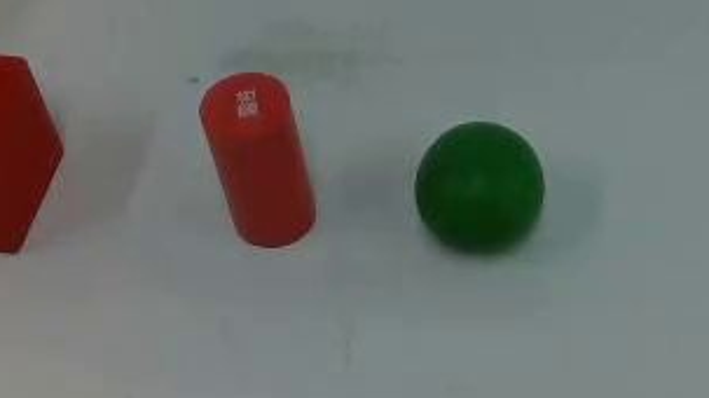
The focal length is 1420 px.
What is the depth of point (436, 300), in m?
0.471
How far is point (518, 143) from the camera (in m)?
0.471
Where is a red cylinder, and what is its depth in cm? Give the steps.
Location: (246, 113)
Opposite edges: (219, 170), (300, 150)
Span in pixels = sqrt((300 - 219)**2 + (170 - 150)**2) = 83 px
True span ~ 2.7 cm
Depth = focal length * true span / span in pixels = 1420 * 2.7 / 83 = 46.2 cm
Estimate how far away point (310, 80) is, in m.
0.539
